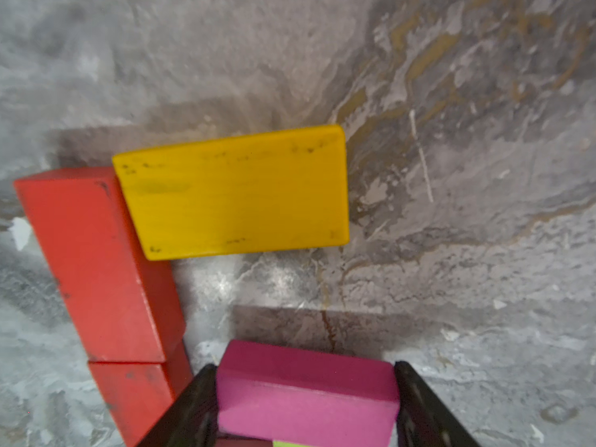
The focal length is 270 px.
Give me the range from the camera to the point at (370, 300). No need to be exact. 4 inches
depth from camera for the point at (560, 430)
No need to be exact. 4 inches
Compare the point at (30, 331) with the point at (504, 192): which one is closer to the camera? The point at (504, 192)
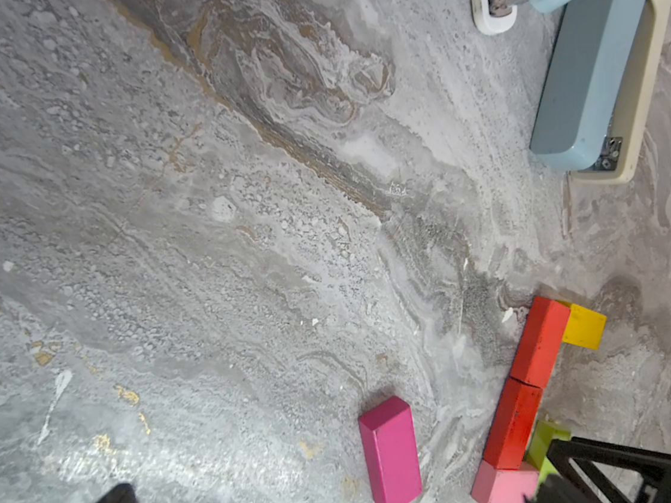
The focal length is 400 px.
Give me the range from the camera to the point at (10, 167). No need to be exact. 5 inches
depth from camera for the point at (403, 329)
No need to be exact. 9 inches
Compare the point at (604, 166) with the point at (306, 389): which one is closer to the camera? The point at (306, 389)
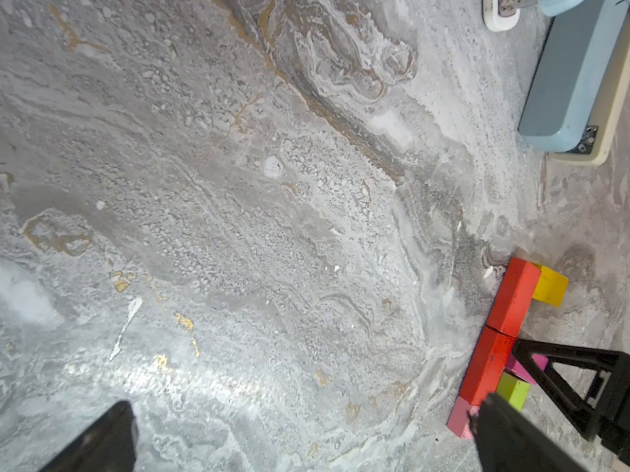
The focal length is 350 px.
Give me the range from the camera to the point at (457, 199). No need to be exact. 10 inches
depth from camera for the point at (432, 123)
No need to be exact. 9 inches
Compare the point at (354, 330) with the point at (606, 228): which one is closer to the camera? The point at (354, 330)
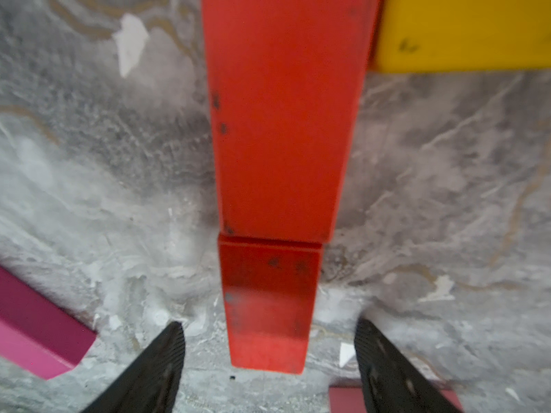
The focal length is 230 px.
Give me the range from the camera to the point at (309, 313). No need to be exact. 3 inches
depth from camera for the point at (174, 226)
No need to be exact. 3 inches
